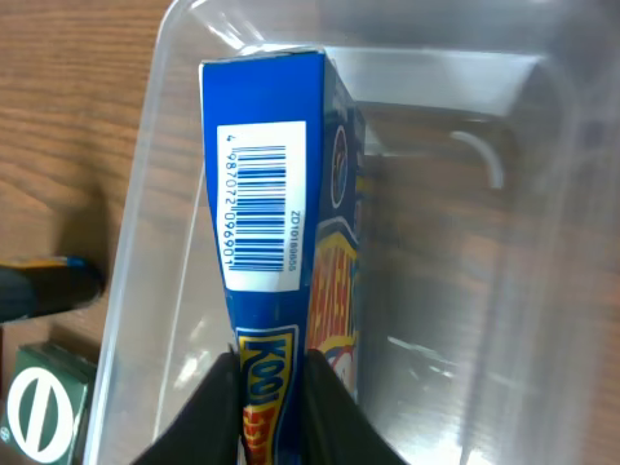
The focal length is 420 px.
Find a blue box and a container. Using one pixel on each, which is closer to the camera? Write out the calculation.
Blue box: at (283, 127), depth ≈ 8.1 cm
Container: at (501, 85), depth ≈ 18.4 cm
Compare the depths: 8.1 < 18.4
Closer: blue box
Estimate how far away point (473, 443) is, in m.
0.19
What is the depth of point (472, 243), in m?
0.19
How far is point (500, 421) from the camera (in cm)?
18.2
